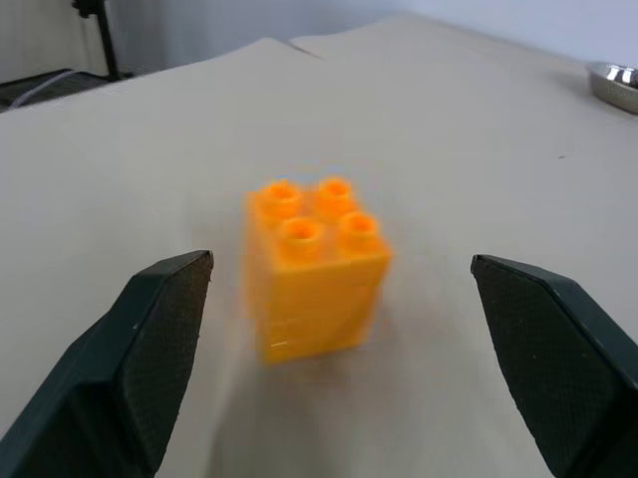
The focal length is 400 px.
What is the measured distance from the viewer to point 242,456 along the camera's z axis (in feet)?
0.34

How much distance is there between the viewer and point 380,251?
11.0 cm

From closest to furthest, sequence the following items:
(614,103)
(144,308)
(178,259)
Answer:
(144,308) < (178,259) < (614,103)

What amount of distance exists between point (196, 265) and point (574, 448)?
82 mm

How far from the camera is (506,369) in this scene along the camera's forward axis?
8.7 cm

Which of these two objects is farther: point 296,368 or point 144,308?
point 296,368

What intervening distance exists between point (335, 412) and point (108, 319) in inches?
2.98

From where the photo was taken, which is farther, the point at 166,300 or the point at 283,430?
the point at 283,430

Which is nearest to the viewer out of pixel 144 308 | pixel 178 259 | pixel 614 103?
pixel 144 308

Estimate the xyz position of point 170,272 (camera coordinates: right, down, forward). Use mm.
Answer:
(-29, 6, 78)

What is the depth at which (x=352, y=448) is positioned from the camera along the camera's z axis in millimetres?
109

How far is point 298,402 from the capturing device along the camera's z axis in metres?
0.12

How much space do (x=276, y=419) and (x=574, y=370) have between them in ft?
0.26

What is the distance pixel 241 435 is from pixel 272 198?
0.07m

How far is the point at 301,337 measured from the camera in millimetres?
122

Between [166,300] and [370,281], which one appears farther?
[370,281]

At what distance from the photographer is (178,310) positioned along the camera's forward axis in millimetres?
77

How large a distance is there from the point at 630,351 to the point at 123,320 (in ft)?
0.27

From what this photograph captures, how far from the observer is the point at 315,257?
0.11m

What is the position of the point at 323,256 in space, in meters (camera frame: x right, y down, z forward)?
(0.001, 0.004, 0.108)

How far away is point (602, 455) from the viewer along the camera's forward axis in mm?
60

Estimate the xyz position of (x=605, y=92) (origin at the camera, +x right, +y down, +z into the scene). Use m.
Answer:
(0.305, -0.159, 0.413)
